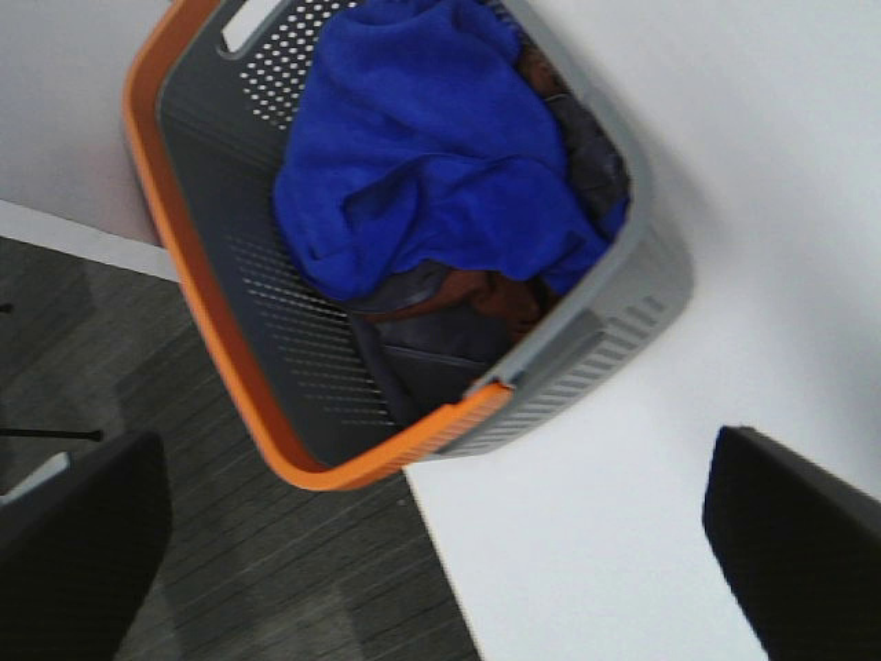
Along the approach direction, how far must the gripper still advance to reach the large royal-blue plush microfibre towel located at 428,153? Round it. 39 cm.
